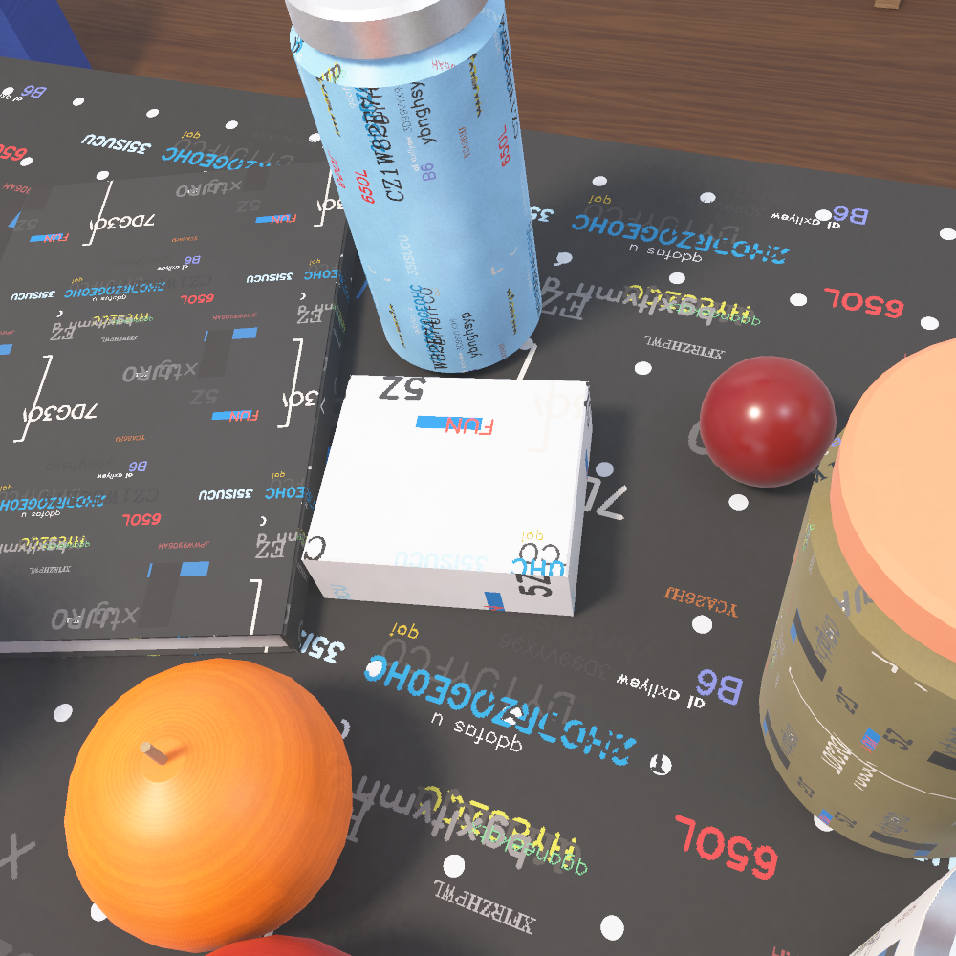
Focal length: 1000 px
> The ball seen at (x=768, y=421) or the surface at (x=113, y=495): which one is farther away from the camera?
surface at (x=113, y=495)
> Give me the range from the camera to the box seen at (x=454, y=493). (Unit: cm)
31.8
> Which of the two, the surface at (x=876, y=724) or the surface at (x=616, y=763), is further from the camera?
surface at (x=616, y=763)
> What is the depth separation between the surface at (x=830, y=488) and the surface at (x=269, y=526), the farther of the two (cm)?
13.6
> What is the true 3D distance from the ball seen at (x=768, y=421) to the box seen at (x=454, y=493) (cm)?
10.0
